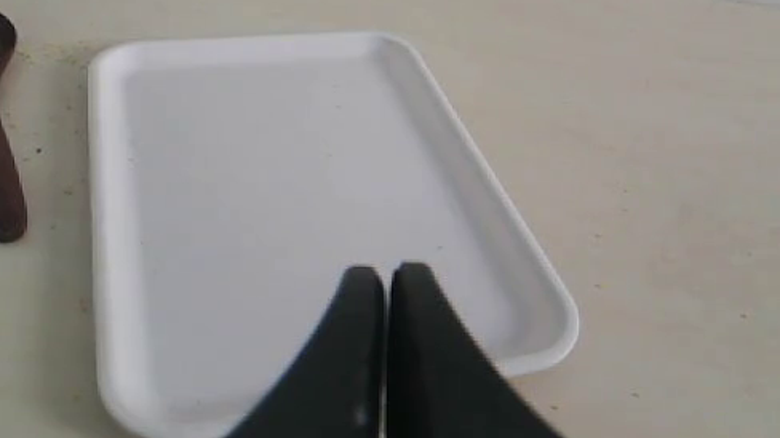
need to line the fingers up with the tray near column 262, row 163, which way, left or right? Left.
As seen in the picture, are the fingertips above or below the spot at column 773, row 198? Below.
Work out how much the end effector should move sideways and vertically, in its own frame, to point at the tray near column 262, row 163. Left: 0.06 metres, down: 0.10 metres.
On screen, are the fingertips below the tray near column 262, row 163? Yes.
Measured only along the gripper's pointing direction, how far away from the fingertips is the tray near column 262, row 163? ~0.28 metres.
